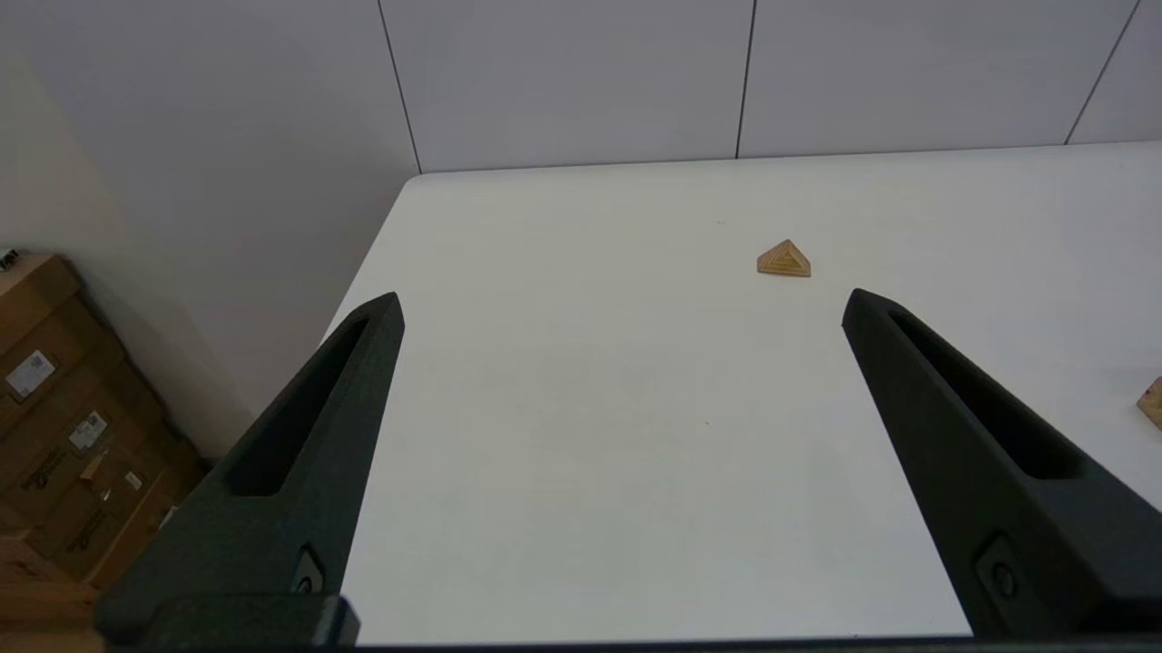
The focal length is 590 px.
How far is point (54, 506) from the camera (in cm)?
89.7
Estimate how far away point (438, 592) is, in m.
0.326
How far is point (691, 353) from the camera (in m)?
0.467
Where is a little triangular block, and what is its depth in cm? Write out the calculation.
Location: (781, 261)
Endpoints: (760, 255), (806, 258)
Apparent size = √((806 - 760)² + (258 - 255)²) = 46 px
Actual size ≈ 4.1 cm
Distance from the camera = focal length × actual size / apparent size = 590 × 4.1 / 46 = 52.6 cm
